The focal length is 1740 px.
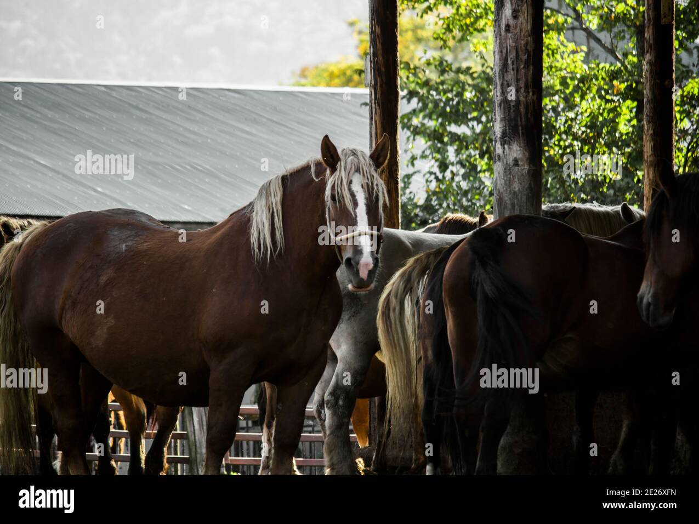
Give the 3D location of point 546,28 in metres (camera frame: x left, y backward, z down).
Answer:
(-4.13, -36.54, -4.90)

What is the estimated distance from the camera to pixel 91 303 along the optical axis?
37.5 ft

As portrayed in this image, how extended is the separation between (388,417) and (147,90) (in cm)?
2924

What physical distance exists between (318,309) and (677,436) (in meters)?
4.67

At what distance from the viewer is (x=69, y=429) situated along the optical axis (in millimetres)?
11967

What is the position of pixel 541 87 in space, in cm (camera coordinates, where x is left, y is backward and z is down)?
(-156, -1413, -141)

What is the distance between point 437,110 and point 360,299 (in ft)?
73.8

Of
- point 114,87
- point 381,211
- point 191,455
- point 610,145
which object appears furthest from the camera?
point 114,87

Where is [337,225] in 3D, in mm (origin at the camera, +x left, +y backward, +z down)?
(69, -9906, -207)

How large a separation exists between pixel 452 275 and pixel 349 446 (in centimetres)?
348

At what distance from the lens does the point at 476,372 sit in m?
10.4

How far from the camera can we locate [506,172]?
13.9 meters

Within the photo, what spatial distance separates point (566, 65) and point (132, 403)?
23.3 m

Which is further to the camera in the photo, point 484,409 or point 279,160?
point 279,160

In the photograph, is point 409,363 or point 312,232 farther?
point 409,363

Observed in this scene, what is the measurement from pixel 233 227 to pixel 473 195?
25.8 meters

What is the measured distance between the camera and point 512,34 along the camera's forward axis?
13.8 m

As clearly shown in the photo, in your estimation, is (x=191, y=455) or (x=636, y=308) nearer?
(x=636, y=308)

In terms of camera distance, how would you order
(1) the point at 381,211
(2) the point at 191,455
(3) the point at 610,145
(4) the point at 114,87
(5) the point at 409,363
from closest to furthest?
(1) the point at 381,211 < (5) the point at 409,363 < (2) the point at 191,455 < (3) the point at 610,145 < (4) the point at 114,87

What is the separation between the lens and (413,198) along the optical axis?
37470 millimetres

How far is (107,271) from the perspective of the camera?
1157cm

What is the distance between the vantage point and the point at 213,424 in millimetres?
10163

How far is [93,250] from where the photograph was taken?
12.0 meters
